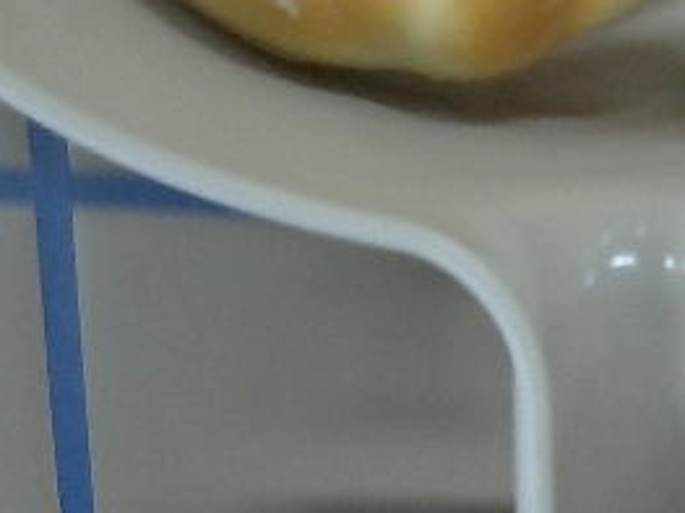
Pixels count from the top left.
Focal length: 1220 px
<question>What's the range from the camera to the surface at x=214, y=69?</question>
<answer>~18.1 cm</answer>
<question>What's the range from the camera to the surface at x=537, y=199?</question>
<answer>~15.6 cm</answer>
<question>What's the range from the camera to the surface at x=194, y=259?</question>
<answer>~33.1 cm</answer>
<question>What's the range from the camera to the surface at x=613, y=55?</question>
<answer>~19.7 cm</answer>
<question>What's the range from the camera to the surface at x=22, y=381?</question>
<answer>~34.7 cm</answer>
<question>What's the range from the camera to the surface at x=673, y=139?</question>
<answer>~17.5 cm</answer>
<question>Depth to the surface at x=147, y=433, please.</question>
<answer>~34.4 cm</answer>
